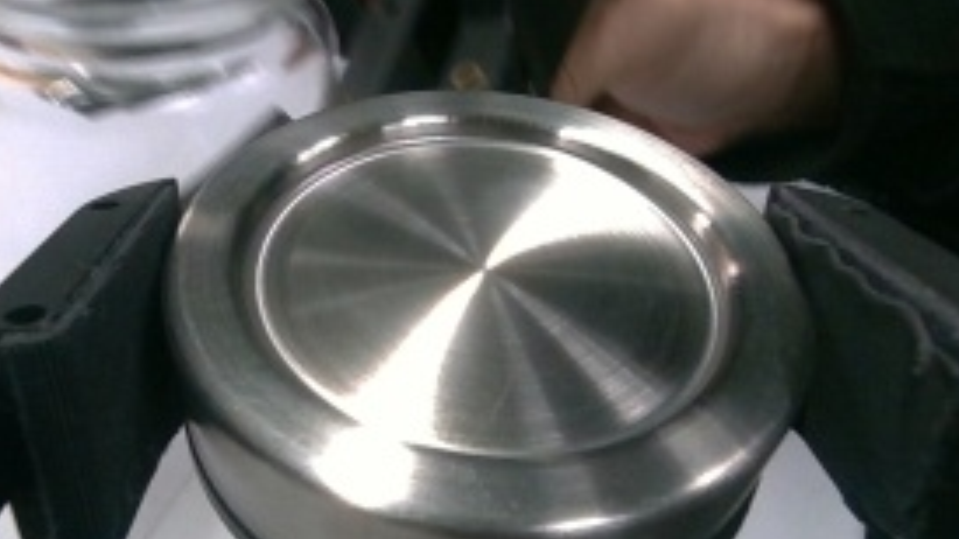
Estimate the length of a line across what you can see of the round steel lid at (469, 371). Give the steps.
Actual size ≈ 6.8 cm
Edge pixels: (187, 371), (803, 371)
Size in the image = 803 - 187 = 616 px
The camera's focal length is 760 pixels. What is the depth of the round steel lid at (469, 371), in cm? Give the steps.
Distance from the camera = focal length * actual size / size in the image = 760 * 6.8 / 616 = 8.4 cm
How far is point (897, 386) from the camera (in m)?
0.08
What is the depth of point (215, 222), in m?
0.10
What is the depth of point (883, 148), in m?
0.22
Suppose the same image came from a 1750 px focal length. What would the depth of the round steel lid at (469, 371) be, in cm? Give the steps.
Distance from the camera = focal length * actual size / size in the image = 1750 * 6.8 / 616 = 19.3 cm
